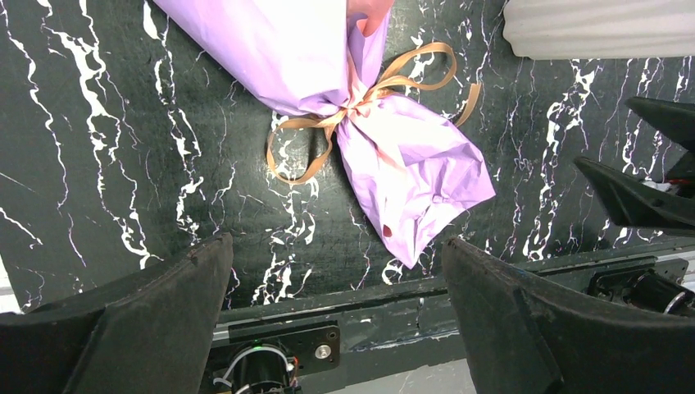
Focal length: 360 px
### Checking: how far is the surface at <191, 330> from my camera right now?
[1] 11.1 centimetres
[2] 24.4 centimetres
[1] 11.1 centimetres

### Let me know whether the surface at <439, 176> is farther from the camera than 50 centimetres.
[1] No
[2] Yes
[1] No

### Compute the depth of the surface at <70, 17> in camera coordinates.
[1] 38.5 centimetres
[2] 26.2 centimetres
[2] 26.2 centimetres

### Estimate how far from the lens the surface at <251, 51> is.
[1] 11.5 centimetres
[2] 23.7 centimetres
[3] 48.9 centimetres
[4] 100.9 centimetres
[2] 23.7 centimetres

